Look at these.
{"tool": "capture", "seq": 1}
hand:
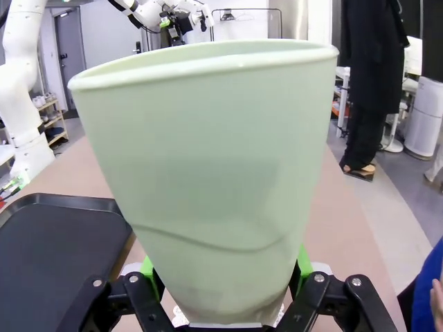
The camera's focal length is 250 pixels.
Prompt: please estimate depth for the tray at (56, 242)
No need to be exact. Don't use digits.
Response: ten inches

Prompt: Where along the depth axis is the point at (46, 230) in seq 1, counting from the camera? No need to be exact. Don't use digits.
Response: eleven inches

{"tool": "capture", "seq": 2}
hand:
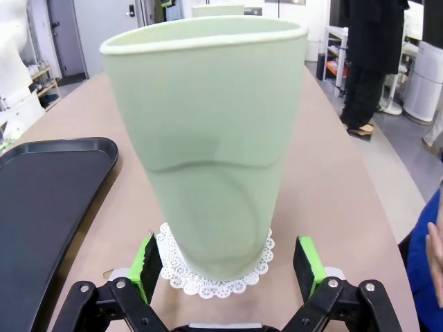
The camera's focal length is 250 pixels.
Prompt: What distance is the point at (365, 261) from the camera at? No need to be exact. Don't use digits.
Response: seven inches

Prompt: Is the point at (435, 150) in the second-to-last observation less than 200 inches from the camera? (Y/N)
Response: Y

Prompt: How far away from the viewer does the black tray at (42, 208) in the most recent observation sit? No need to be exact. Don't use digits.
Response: nine inches

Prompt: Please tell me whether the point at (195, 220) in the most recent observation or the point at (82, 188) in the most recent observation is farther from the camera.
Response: the point at (82, 188) in the most recent observation

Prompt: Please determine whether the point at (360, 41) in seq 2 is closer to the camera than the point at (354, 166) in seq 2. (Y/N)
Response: N

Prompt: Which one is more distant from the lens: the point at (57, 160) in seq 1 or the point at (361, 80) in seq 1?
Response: the point at (361, 80) in seq 1

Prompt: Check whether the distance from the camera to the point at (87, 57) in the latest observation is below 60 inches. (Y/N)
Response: N

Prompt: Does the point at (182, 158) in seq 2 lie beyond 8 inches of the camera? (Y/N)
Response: N

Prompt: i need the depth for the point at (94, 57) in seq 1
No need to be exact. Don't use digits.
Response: one hundred thirty-seven inches

